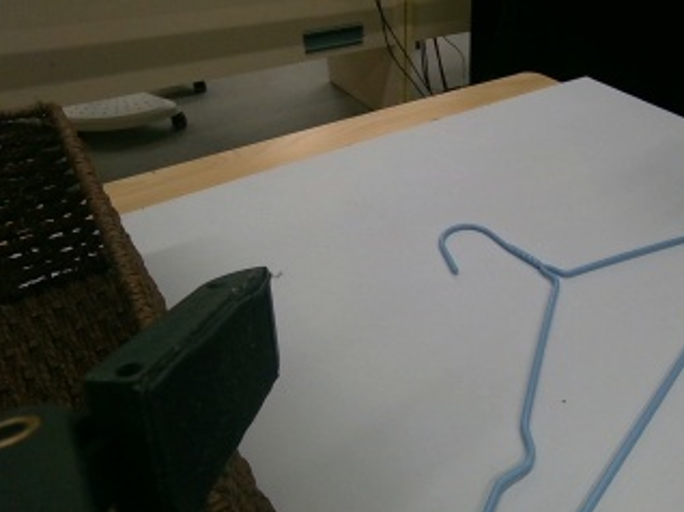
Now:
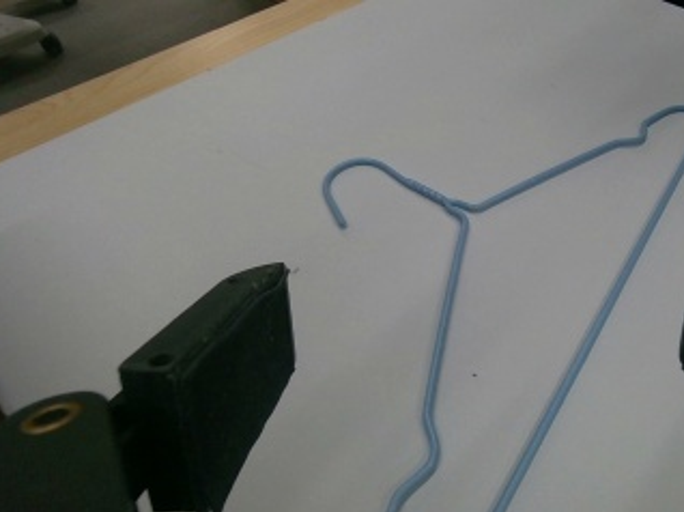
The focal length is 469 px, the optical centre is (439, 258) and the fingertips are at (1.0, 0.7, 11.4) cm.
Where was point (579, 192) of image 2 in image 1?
[654, 273]
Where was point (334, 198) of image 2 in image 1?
[448, 251]
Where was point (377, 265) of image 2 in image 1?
[483, 307]
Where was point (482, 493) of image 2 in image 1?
[571, 495]
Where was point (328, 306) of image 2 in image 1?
[440, 333]
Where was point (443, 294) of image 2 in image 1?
[538, 336]
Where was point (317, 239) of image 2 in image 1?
[433, 281]
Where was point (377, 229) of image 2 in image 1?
[483, 279]
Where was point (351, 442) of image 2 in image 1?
[458, 437]
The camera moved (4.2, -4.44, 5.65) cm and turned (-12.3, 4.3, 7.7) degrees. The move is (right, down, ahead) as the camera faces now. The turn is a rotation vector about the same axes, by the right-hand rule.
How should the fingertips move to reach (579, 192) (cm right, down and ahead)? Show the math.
Match in image 1: (654, 273)
Lens distortion: small
Corrected for the turn = (654, 273) rotated by (12.3, -4.3, -7.7) degrees = (610, 146)
Parallax in y = 146 − 192 = -46 px
Pixels from centre = 146 − 258 = -112 px
Depth = (focal length × move down − pixels from centre × move ahead) ÷ parallax = (469 × (-4.44) − (-112) × 5.65) ÷ (-46) = (-2082.36 − (-632.8)) ÷ (-46) = -1449.56 ÷ (-46) = 31.5 cm
Right of the camera = (x − centre x) × depth ÷ focal length = (579 − 439) × 31.5 ÷ 469 = 9.4 cm
Down from the camera = (y − centre y) × depth ÷ focal length = (192 − 258) × 31.5 ÷ 469 = -4.4 cm
From the fingertips = (right, down, depth) − fingertips = (9.4, -4.4, 31.5) − (1.0, 0.7, 11.4) = (8.4, -5.1, 20.1) cm
Between the fingers? no
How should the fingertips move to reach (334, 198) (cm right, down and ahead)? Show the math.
Match in image 1: (448, 251)
Lens distortion: small
Corrected for the turn = (448, 251) rotated by (12.3, -4.3, -7.7) degrees = (405, 150)
Parallax in x = 405 − 334 = 71 px
Pixels from centre = 405 − 439 = -34 px
Depth = (focal length × move right − pixels from centre × move ahead) ÷ parallax = (469 × 4.2 − (-34) × 5.65) ÷ 71 = (1969.8 − (-192.1)) ÷ 71 = 2161.9 ÷ 71 = 30.4 cm
Right of the camera = (x − centre x) × depth ÷ focal length = (334 − 439) × 30.4 ÷ 469 = -6.8 cm
Down from the camera = (y − centre y) × depth ÷ focal length = (198 − 258) × 30.4 ÷ 469 = -3.9 cm
From the fingertips = (right, down, depth) − fingertips = (-6.8, -3.9, 30.4) − (1.0, 0.7, 11.4) = (-7.8, -4.6, 19.0) cm
Between the fingers? no
